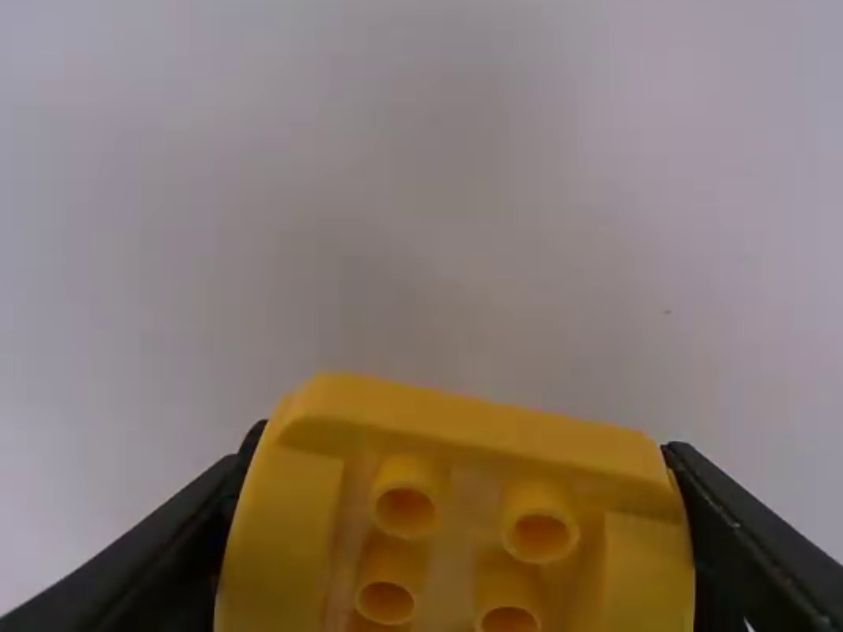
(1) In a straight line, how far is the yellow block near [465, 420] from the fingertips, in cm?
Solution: 1.9 cm
